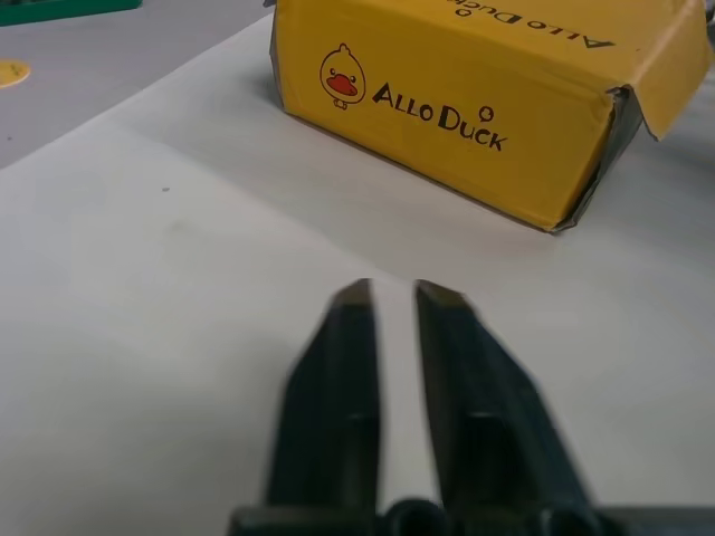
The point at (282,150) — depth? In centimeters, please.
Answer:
23.5
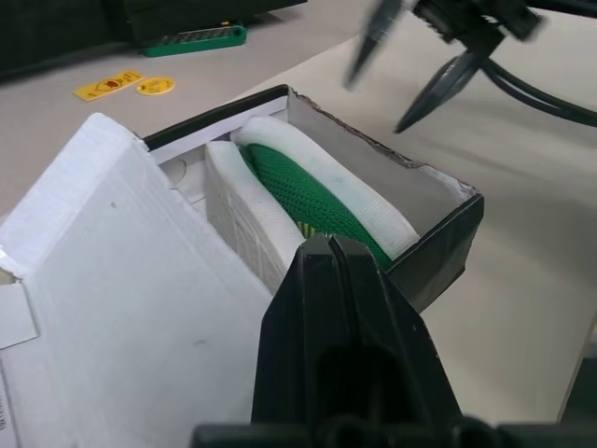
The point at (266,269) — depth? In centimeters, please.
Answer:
17.9
